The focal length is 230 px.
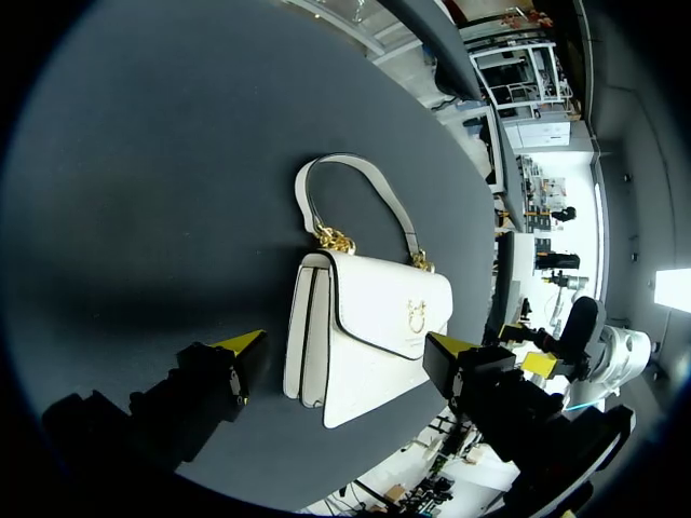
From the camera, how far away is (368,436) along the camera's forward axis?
0.268 meters

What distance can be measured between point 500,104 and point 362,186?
13.223 ft

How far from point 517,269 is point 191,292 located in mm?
1688

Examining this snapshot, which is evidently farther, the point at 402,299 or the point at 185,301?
the point at 402,299

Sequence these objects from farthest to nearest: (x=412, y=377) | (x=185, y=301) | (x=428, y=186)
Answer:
(x=428, y=186)
(x=412, y=377)
(x=185, y=301)

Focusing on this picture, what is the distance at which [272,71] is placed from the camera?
15.2 centimetres

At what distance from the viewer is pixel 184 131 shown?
114 millimetres

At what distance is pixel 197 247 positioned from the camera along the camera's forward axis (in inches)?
5.18

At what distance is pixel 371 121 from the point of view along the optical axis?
0.788 feet

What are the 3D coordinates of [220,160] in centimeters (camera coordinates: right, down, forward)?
(-9.0, -7.0, 13.7)

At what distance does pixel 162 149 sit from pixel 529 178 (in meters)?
5.743

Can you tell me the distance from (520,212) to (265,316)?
2.387 metres

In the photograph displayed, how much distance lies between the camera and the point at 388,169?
261 mm

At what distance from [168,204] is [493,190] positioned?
1.493m

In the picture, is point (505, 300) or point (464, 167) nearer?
point (464, 167)

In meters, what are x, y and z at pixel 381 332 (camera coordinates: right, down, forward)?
(0.029, 0.060, 0.171)

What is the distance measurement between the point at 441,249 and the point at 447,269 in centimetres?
4.7

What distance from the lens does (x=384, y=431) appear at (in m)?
0.296

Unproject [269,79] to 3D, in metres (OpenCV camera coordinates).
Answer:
(-0.068, -0.160, 0.151)

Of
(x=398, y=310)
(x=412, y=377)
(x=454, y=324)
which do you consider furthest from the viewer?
(x=454, y=324)

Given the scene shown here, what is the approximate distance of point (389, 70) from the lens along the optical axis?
1486 millimetres

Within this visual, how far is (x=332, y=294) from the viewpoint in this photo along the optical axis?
0.150 metres
